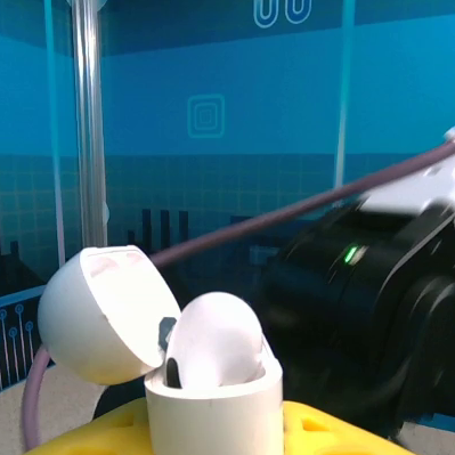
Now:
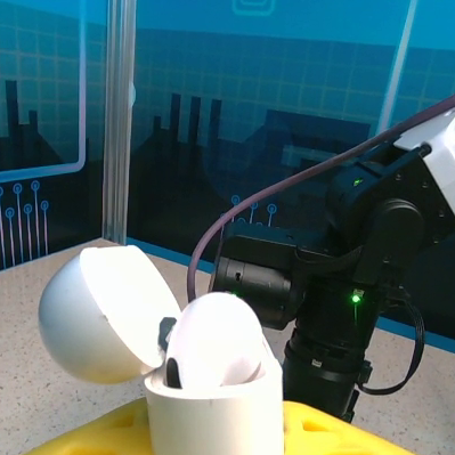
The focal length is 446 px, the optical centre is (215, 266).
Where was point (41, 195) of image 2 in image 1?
[25, 317]
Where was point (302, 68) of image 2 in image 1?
[256, 178]
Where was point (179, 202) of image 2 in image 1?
hidden
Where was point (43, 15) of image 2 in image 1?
[20, 157]
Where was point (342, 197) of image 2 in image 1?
moved
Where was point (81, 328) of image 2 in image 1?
moved
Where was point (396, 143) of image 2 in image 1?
moved
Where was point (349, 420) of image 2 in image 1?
out of view
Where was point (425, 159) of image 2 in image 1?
moved
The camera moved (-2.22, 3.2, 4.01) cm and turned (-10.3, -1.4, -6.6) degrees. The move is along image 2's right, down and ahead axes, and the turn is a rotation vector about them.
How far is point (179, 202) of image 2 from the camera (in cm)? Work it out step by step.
Same point in image 1: hidden, so can't triangulate
Depth by eye: about 88.8 cm
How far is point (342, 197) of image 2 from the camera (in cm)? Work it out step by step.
Same point in image 1: it moved, so can't triangulate
Depth by eye: about 29.5 cm
